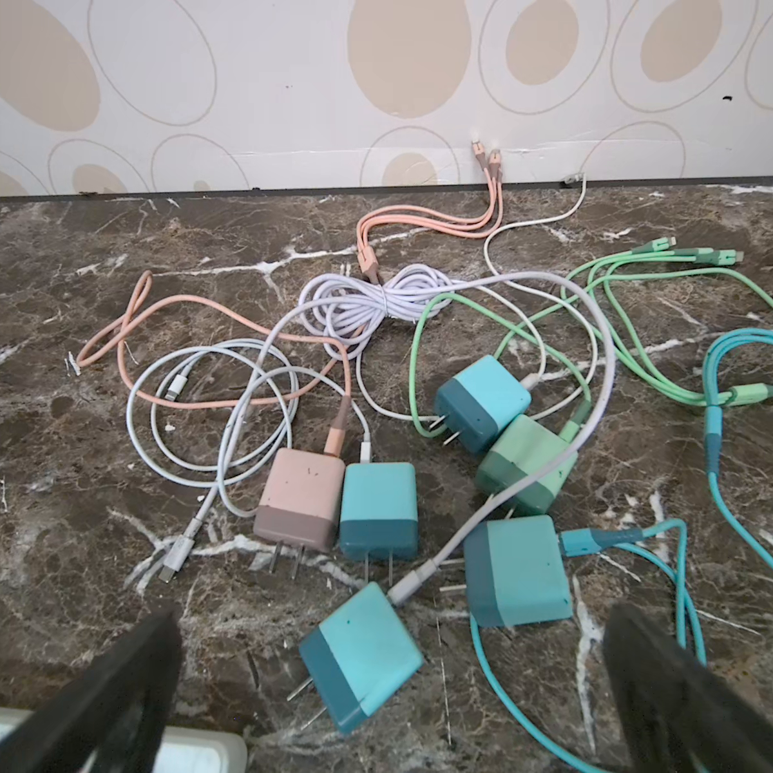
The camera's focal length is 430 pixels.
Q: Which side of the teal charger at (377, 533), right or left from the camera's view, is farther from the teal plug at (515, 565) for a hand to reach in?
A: Left
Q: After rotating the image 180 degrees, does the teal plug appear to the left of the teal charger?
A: Yes
